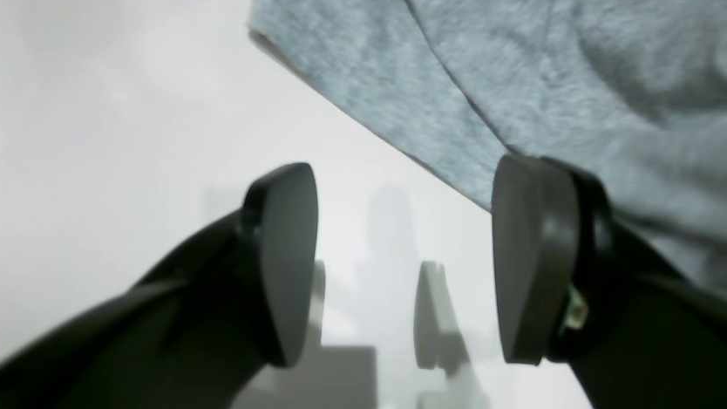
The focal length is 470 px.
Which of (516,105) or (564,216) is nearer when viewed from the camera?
(564,216)

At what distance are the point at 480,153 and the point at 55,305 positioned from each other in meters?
0.212

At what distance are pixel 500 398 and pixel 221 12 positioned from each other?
23.6 cm

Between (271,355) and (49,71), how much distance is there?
0.716ft

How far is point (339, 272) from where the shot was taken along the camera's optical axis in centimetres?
23.2

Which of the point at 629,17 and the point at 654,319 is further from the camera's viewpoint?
the point at 629,17

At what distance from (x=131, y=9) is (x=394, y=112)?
0.448ft

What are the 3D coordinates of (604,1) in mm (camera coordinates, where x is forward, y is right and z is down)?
(249, 131, -110)

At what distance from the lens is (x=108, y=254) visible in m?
0.233

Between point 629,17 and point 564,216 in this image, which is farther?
point 629,17

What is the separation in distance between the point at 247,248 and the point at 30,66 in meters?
0.223

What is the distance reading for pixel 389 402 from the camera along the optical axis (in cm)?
22.4

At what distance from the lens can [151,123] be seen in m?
0.241

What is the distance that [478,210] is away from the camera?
23.6 cm

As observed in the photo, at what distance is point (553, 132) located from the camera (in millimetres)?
239

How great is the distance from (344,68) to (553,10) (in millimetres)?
116

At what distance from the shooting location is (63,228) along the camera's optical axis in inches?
9.22

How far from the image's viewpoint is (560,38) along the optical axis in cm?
24.6

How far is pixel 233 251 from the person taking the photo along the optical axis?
0.083 metres

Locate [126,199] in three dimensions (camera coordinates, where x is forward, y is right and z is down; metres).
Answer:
(0.236, -0.110, -0.002)

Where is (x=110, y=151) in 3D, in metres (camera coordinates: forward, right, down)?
(0.239, -0.118, -0.025)
